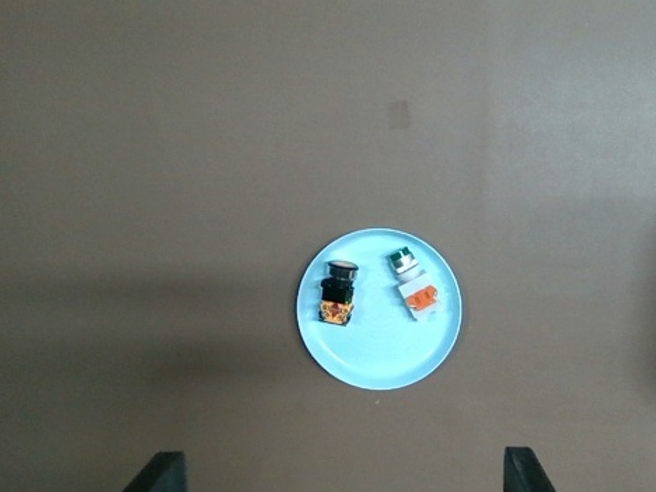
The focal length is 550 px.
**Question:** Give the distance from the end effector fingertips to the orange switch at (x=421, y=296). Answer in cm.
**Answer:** 42.8

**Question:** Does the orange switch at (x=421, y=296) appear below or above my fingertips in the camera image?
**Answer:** above

